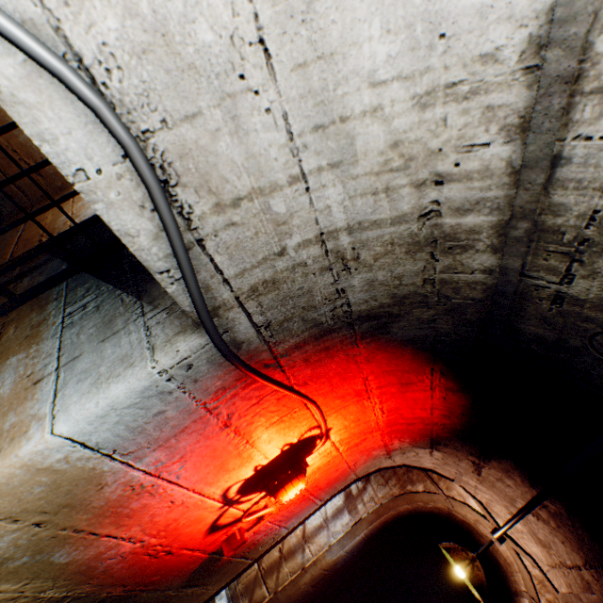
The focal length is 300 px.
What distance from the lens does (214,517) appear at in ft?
5.48

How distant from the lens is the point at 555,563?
202 cm

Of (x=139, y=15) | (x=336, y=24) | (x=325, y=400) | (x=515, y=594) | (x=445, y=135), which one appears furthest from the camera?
(x=515, y=594)

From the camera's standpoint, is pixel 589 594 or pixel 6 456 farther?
pixel 589 594

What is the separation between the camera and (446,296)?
1.04 metres

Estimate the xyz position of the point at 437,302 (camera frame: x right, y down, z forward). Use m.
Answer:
(0.49, 0.01, 1.08)

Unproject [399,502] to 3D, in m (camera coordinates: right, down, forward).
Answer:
(1.25, 2.55, 3.82)

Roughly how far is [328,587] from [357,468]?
394 cm

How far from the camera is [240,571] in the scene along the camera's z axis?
2.38 metres

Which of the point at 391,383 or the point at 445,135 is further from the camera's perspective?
the point at 391,383

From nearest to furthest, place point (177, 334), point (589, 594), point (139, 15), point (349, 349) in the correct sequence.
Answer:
point (139, 15), point (177, 334), point (349, 349), point (589, 594)

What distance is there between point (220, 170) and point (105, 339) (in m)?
0.82

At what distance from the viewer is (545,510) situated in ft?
5.93

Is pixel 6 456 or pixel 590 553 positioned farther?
pixel 590 553

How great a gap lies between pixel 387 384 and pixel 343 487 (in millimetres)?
1502

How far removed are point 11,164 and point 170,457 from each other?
513 cm

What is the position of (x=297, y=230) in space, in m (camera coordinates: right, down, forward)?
(-0.01, -0.20, 0.86)

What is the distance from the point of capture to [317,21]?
0.56 metres

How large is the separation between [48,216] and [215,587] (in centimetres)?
429

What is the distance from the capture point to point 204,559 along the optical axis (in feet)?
6.21

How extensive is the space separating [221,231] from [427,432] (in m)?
1.93

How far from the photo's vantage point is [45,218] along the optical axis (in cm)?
370

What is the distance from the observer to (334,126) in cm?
69
